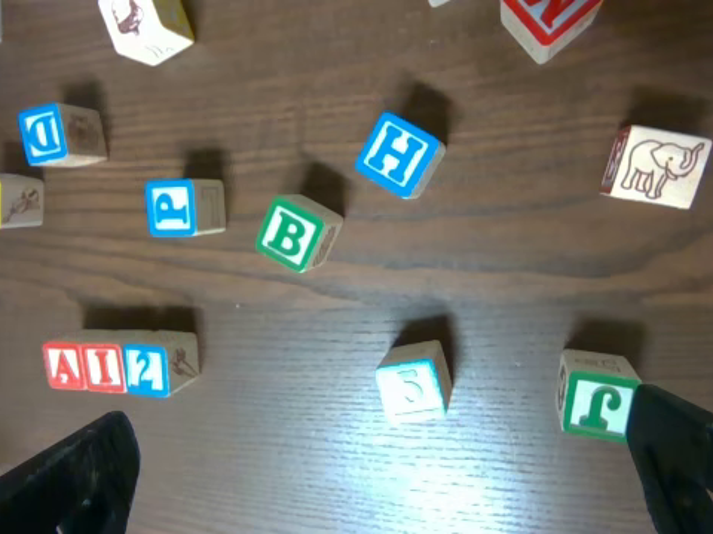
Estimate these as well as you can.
### What is the direct line distance between the spot at pixel <679, 315> and the spot at pixel <513, 113>?
[A] 12.4 centimetres [B] 20.5 centimetres
[A]

### Checking: how far is the spot at pixel <513, 113> from my camera right now?
[A] 63.1 centimetres [B] 45.1 centimetres [C] 32.2 centimetres [D] 23.0 centimetres
[D]

### Camera distance of the spot at pixel <253, 273>?
[A] 7.6 centimetres [B] 28.4 centimetres [C] 4.0 centimetres [D] 14.7 centimetres
[B]

### Could you check which is nearer to the camera, the spot at pixel <112, 244> or the spot at pixel <92, 472>?
[A] the spot at pixel <112, 244> [B] the spot at pixel <92, 472>
[B]

### Need depth of the spot at pixel <398, 362> from the camera.
[A] 23.8 centimetres [B] 14.8 centimetres
[A]

